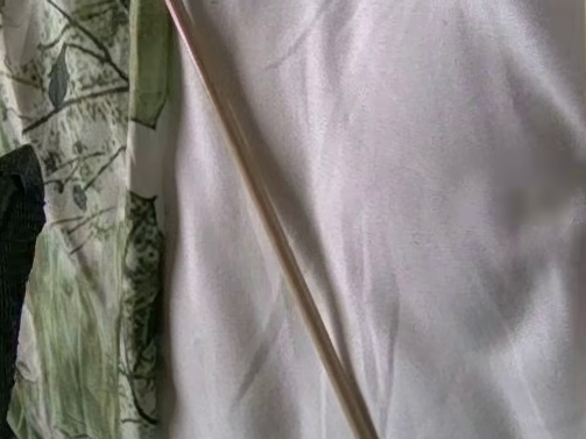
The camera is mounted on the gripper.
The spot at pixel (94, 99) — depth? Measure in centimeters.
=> ~22.8 cm
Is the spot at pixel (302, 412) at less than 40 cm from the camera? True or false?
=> True
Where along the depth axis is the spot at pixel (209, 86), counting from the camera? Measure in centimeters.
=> ~18.3 cm
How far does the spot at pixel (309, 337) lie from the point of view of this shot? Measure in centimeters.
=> ~18.3 cm
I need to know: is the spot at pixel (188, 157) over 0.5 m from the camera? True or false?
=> False
